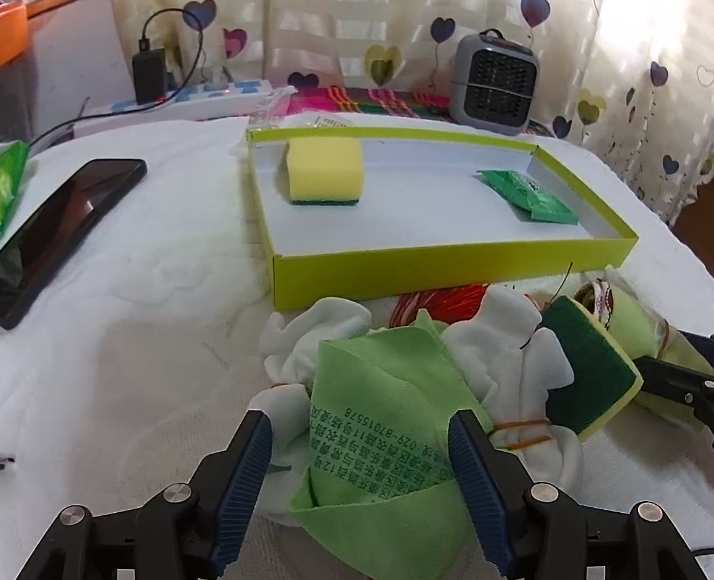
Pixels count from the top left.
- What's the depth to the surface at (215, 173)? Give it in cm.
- about 27.2 cm
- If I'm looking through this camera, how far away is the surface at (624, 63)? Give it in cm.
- about 51.7 cm
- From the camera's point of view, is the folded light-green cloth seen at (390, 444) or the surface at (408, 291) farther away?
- the surface at (408, 291)
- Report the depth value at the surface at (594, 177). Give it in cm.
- about 40.4 cm
